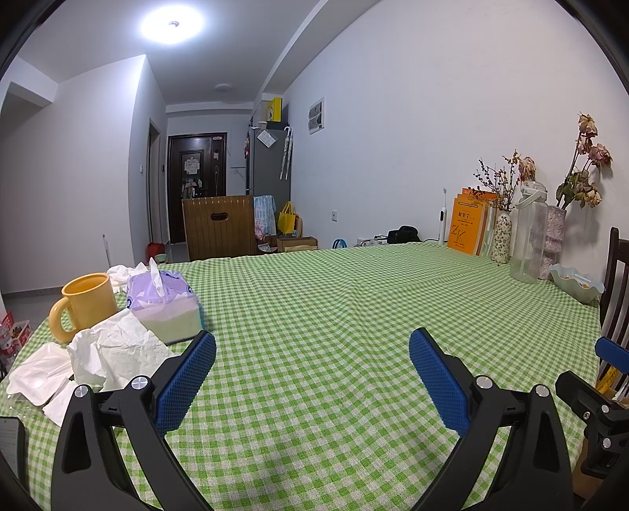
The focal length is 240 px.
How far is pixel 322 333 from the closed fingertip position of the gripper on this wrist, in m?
0.199

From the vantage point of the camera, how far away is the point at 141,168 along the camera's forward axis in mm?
2291

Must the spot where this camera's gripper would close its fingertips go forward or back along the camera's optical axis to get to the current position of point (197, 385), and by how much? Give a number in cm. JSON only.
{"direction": "back", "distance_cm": 4.6}

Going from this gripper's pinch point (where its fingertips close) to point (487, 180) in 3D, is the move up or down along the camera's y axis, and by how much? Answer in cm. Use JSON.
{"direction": "up", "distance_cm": 35.5}

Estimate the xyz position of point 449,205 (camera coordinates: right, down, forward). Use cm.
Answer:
(65.7, -27.6, 99.1)

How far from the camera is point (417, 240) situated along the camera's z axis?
1.161m

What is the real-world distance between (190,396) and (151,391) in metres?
0.019

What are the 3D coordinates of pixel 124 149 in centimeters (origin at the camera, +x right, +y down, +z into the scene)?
(-188.8, -116.0, 170.6)

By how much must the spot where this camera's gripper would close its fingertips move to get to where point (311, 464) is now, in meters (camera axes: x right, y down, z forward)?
(0.001, 0.117, 0.006)

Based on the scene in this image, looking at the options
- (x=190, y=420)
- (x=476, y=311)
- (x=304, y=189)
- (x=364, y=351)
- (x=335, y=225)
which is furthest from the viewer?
(x=304, y=189)

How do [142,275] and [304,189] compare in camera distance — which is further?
[304,189]

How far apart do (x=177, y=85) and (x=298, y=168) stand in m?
2.428

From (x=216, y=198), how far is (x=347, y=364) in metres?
1.138

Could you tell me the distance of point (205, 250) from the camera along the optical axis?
1150mm

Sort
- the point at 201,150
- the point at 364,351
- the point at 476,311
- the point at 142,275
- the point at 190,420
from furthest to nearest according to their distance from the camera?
the point at 201,150
the point at 476,311
the point at 142,275
the point at 364,351
the point at 190,420

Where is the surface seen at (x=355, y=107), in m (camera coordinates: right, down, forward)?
(0.336, -1.187, 1.538)

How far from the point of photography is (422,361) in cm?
9.4

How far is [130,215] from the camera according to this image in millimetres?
1993

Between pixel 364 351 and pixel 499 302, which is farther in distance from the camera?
pixel 499 302

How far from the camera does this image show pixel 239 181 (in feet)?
14.041

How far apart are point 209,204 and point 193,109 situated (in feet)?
12.055

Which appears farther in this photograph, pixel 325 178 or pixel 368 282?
pixel 325 178

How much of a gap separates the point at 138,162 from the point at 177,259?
59.78 inches

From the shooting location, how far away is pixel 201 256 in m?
1.143

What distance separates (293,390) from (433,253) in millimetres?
712

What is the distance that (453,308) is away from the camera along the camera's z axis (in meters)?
0.381

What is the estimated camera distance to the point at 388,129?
1.286 metres
